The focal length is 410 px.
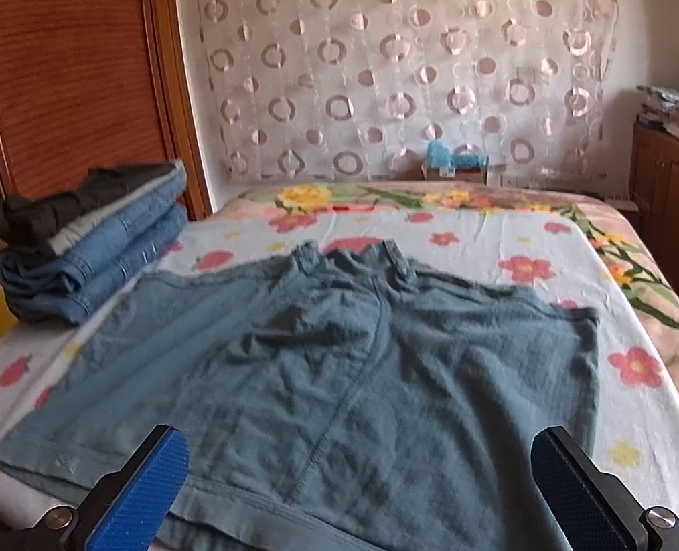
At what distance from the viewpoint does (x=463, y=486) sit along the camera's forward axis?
0.609 ft

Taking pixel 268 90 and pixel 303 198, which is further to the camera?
pixel 268 90

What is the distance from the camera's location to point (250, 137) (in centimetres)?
234.6

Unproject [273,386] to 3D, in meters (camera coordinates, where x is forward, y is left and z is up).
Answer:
(0.273, 0.045, -0.075)

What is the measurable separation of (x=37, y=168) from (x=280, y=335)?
1012 mm

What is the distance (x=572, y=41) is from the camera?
1.61 m

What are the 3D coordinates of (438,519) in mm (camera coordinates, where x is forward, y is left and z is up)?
(171, -47, -116)

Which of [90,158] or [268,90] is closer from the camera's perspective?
[90,158]

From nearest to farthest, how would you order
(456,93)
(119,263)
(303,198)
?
(119,263)
(303,198)
(456,93)

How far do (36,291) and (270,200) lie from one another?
4.026 feet

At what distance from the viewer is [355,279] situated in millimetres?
388

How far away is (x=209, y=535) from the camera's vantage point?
17.6 centimetres

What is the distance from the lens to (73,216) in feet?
1.25

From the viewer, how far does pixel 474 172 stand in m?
1.86

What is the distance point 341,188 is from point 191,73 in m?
1.43

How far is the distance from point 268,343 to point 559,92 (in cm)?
210.7

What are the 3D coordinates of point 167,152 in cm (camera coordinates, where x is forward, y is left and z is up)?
(141.6, 64.2, 46.7)

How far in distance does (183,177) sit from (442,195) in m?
1.05

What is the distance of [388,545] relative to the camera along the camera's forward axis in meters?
0.16

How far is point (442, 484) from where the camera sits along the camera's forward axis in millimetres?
190

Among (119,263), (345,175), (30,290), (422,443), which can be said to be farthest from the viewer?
(345,175)

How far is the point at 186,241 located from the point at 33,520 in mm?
438

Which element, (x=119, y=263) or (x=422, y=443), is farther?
(x=119, y=263)
